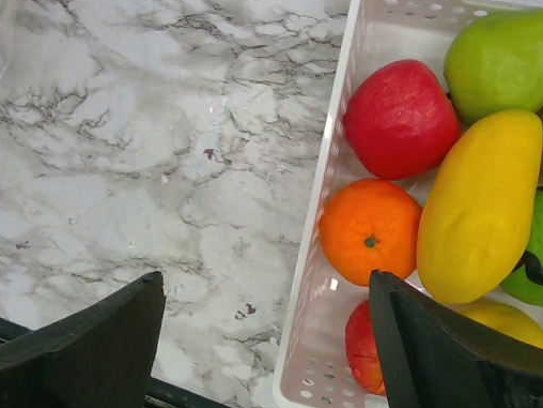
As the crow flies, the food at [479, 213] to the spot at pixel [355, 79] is 0.143 metres.
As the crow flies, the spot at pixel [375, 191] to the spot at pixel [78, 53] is 0.280 metres.
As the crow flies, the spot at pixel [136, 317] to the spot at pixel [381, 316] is 0.074 metres.
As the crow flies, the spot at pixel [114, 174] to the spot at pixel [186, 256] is 0.095 metres.
